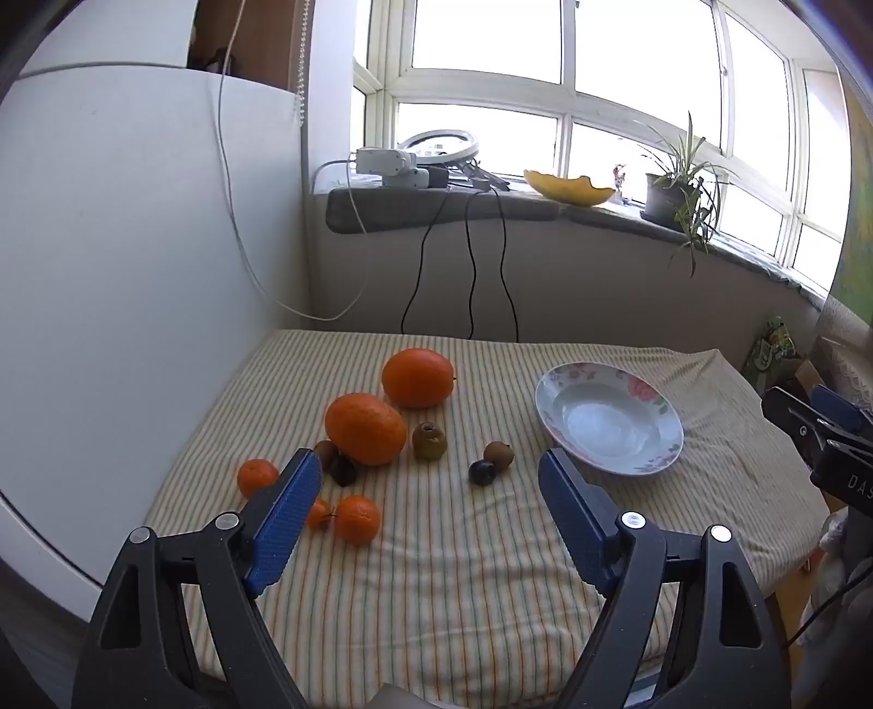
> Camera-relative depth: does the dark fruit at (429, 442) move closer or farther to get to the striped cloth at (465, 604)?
closer
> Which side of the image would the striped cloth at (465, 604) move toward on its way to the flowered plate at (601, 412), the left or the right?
right
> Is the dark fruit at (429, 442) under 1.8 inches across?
yep
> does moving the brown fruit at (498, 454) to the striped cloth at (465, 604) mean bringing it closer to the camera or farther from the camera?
closer
